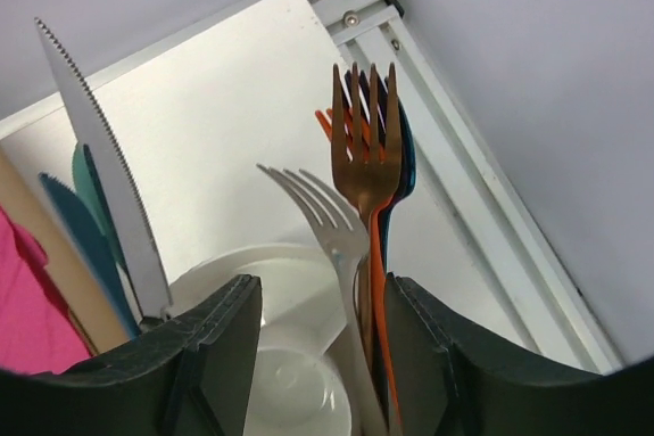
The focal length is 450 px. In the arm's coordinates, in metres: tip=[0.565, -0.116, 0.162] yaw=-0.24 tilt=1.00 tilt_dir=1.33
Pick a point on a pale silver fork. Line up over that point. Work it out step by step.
Pale silver fork: pixel (341, 235)
Where the gripper would land: (314, 280)
Gap right in the image ≈ 0.010 m
Gap up in the image ≈ 0.018 m
Image right, in the arm's axes = (cos(yaw), sin(yaw)) = (cos(-0.24), sin(-0.24)) = (0.971, -0.238)
Image up, in the arm's axes = (-sin(yaw), cos(yaw)) = (0.238, 0.971)
Move = gap right * image right + gap up * image up = 0.010 * (0.971, -0.238) + 0.018 * (0.238, 0.971) = (0.014, 0.015) m
New position = tip + move = (0.565, -0.116) + (0.014, 0.015) = (0.579, -0.101) m
Length of the move = sqrt(0.014^2 + 0.015^2) = 0.021 m
Lined up already (within 0.02 m)? 0.021 >= 0.02, so no
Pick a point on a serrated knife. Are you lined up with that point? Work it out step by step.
Serrated knife: pixel (91, 128)
Where the gripper would land: (314, 280)
Gap right in the image ≈ -0.076 m
Gap up in the image ≈ 0.050 m
Image right, in the arm's axes = (cos(yaw), sin(yaw)) = (cos(-0.24), sin(-0.24)) = (0.971, -0.238)
Image up, in the arm's axes = (-sin(yaw), cos(yaw)) = (0.238, 0.971)
Move = gap right * image right + gap up * image up = -0.076 * (0.971, -0.238) + 0.050 * (0.238, 0.971) = (-0.062, 0.067) m
New position = tip + move = (0.565, -0.116) + (-0.062, 0.067) = (0.503, -0.049) m
Length of the move = sqrt((-0.062)^2 + 0.067^2) = 0.091 m
Lined up (within 0.02 m)? 0.091 >= 0.02, so no
